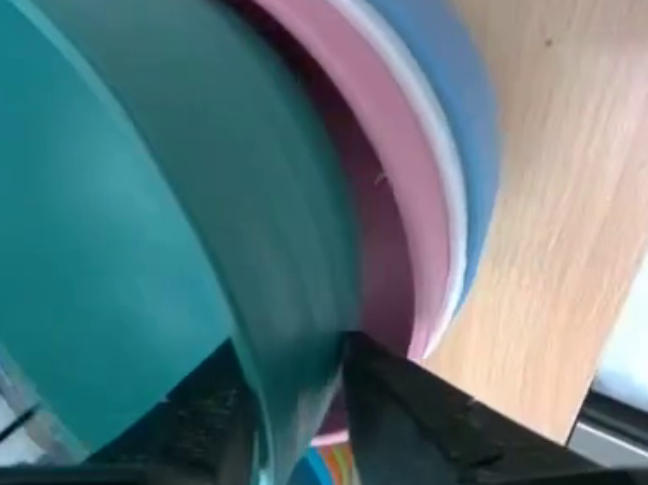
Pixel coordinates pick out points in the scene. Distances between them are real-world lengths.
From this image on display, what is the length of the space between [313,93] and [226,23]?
0.079 ft

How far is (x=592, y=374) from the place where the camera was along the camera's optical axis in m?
0.248

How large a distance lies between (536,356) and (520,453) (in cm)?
21.1

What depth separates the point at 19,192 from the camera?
6.79 inches

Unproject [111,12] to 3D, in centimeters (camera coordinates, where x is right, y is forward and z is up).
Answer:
(-3.3, 8.3, 3.6)

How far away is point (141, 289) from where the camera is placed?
184 millimetres

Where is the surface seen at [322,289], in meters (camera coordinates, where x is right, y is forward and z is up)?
(-0.001, 0.102, -0.009)

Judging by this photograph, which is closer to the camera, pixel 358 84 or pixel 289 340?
pixel 289 340

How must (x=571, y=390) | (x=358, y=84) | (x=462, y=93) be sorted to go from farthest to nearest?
(x=571, y=390)
(x=462, y=93)
(x=358, y=84)

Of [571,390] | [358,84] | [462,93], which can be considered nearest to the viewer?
[358,84]

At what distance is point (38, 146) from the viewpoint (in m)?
0.169

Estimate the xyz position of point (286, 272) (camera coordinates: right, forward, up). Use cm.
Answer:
(-0.7, 9.2, -0.5)

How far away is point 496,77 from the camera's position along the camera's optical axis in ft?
0.670

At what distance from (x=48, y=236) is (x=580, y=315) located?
0.675 feet

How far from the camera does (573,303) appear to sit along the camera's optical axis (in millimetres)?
235

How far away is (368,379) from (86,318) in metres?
0.131

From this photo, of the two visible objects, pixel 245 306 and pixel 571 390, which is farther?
pixel 571 390

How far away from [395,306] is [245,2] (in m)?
0.075

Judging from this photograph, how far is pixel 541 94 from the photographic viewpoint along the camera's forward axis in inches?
7.84

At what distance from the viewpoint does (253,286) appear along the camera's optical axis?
0.274ft

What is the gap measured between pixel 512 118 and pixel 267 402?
16.0 centimetres

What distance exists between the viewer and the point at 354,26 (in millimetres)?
120

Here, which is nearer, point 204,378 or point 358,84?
point 204,378
